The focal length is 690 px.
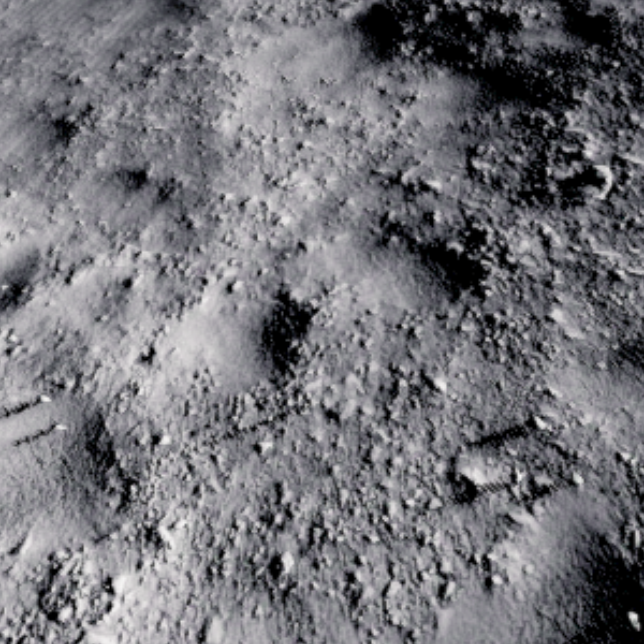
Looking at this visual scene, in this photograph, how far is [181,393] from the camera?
3721 mm

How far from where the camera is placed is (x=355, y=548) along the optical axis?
2853mm

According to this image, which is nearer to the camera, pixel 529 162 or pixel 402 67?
pixel 529 162

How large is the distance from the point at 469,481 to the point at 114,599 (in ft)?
4.96

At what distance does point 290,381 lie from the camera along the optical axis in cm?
364

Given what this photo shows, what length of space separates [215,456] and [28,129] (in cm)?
448

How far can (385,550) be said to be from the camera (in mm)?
2809

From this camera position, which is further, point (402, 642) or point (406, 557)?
point (406, 557)

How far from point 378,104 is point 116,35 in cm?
350

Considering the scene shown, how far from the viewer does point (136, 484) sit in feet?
10.9

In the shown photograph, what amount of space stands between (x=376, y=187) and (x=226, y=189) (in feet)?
3.66

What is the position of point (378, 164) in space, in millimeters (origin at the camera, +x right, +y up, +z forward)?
(437, 1167, 4967)

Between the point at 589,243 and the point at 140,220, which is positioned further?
the point at 140,220

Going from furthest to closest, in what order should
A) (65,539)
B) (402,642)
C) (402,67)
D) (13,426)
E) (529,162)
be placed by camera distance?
(402,67) → (529,162) → (13,426) → (65,539) → (402,642)

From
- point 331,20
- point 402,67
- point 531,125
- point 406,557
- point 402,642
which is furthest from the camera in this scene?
point 331,20

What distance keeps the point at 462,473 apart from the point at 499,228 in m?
1.73

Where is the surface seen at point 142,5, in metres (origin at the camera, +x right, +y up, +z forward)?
(-1.99, 3.61, 7.84)

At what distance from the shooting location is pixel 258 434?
3.43 m

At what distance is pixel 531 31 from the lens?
596 cm

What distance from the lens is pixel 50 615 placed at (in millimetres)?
2891

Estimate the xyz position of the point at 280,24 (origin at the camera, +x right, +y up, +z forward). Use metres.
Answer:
(-0.39, 2.98, 6.78)

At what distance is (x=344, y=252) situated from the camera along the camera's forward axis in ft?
14.2

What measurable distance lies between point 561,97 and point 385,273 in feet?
7.34
